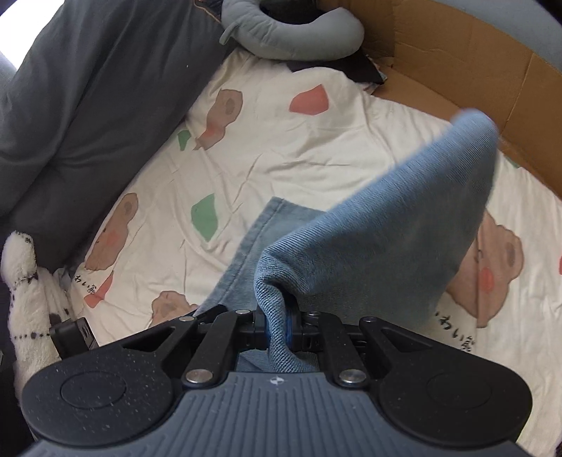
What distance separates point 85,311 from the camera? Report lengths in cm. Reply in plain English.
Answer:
It's 42.7 centimetres away.
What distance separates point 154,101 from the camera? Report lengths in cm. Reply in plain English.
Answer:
It's 43.9 centimetres away.
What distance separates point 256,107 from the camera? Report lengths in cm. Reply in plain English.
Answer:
It's 45.5 centimetres away.
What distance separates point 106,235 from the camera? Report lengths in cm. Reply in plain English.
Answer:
It's 49.5 centimetres away.
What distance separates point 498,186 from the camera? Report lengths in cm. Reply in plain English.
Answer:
It's 32.9 centimetres away.
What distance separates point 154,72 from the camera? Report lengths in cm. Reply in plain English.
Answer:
It's 39.8 centimetres away.
